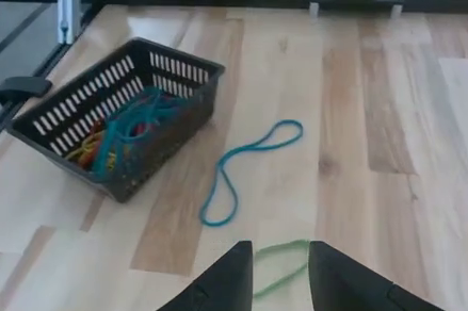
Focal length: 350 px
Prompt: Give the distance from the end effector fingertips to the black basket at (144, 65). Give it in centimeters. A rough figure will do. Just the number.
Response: 31

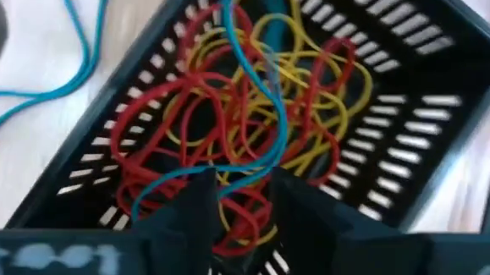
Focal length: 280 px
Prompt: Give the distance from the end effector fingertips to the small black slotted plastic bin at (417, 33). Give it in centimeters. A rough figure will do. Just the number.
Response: 9

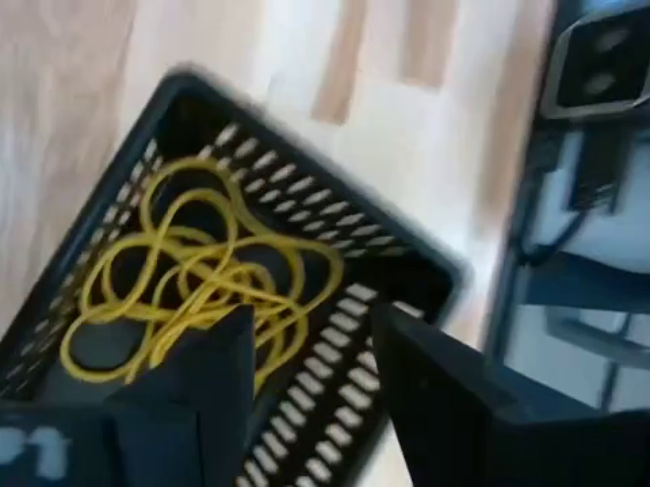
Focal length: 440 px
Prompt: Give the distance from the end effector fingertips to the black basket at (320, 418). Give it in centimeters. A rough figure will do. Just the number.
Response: 7

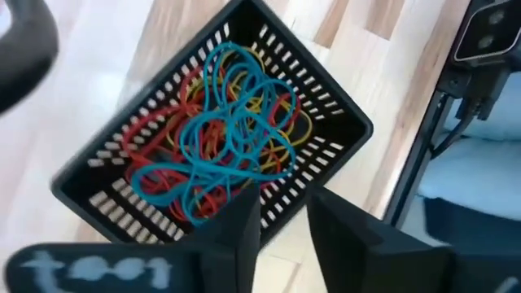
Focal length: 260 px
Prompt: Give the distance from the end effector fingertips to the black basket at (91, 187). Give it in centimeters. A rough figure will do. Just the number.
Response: 12

